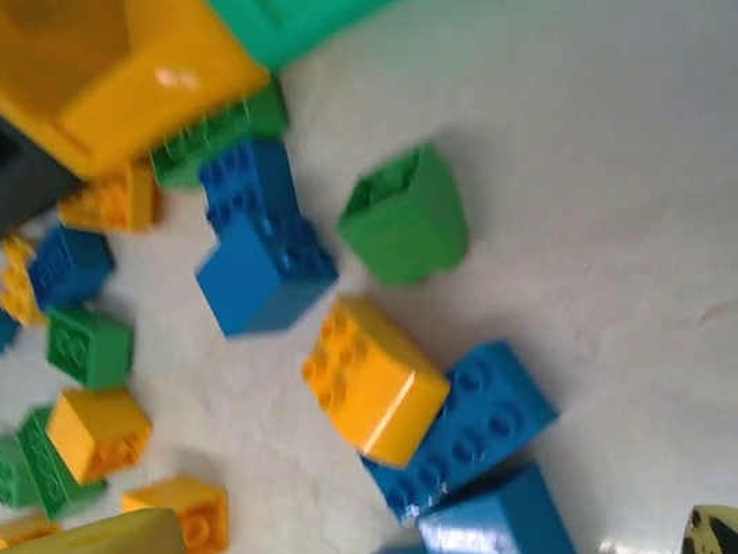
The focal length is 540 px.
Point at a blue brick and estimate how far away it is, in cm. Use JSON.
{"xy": [495, 411], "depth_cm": 16.1}
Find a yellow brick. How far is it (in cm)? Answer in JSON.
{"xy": [377, 385], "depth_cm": 16.5}
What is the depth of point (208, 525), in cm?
25.8
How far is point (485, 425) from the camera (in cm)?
16.2
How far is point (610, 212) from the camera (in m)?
0.16
